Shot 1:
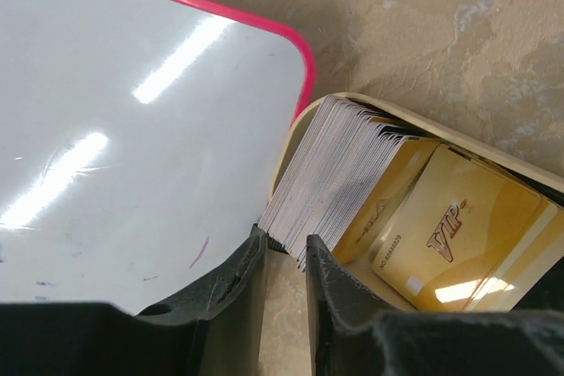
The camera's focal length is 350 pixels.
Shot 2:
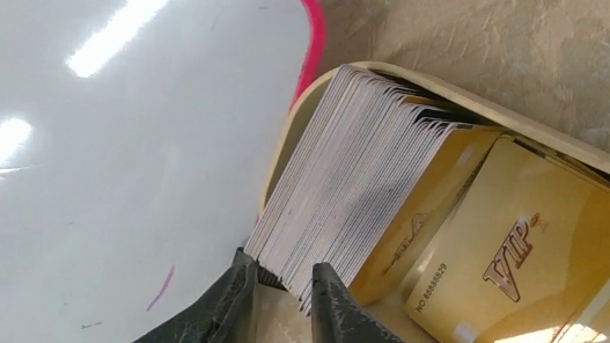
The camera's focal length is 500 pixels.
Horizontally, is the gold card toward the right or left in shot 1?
Right
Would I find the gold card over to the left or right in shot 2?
Right
